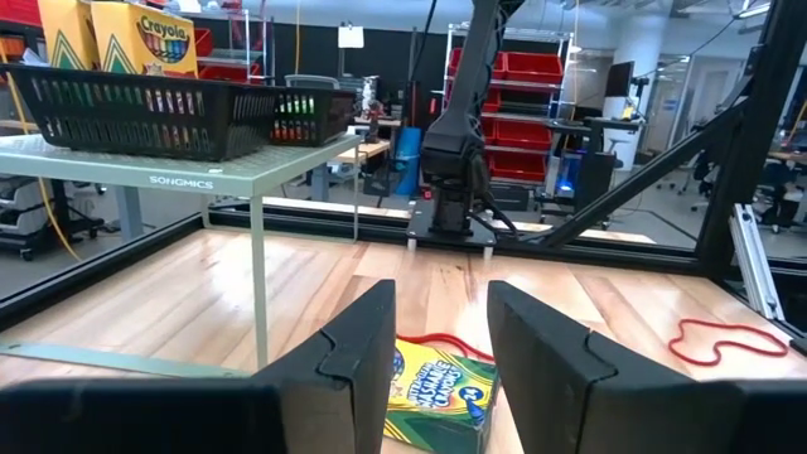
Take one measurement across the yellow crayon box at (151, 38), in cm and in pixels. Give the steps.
Physical size ≈ 7.5 cm
Edge pixels: (96, 35), (194, 42)
Apparent size = √((194 − 96)² + (42 − 35)²) = 98 px
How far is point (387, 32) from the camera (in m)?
3.508
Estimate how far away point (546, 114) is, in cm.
368.8
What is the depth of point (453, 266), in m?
0.531
